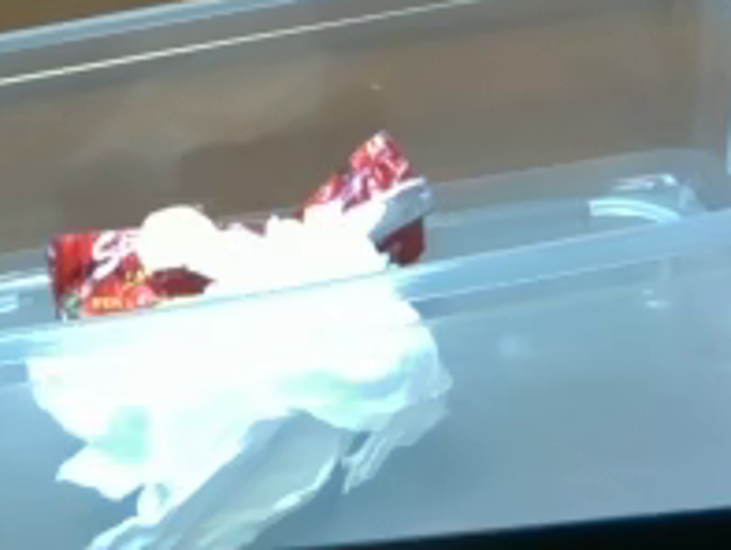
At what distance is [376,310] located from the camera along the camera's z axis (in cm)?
27.5

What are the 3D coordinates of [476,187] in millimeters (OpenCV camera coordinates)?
(41, -34, 472)

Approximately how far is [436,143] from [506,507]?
16.7 cm

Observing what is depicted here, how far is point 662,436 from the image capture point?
32.3 centimetres

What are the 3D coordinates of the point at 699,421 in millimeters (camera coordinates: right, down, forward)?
(80, 35, 321)

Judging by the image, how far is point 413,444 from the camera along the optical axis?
12.16 inches

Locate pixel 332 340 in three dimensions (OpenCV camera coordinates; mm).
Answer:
(-9, 14, 280)

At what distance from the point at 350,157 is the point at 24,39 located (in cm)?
12.9

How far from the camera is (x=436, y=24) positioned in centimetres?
43.2

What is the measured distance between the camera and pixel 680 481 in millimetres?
337

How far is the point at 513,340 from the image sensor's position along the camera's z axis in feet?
0.946

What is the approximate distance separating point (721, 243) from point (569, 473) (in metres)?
0.079

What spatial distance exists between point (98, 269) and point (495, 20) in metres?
0.166

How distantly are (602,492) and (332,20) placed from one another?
185mm

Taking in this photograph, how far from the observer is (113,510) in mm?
309

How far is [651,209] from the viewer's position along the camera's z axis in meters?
0.463

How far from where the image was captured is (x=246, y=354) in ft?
0.913

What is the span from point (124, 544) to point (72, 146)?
0.171 m
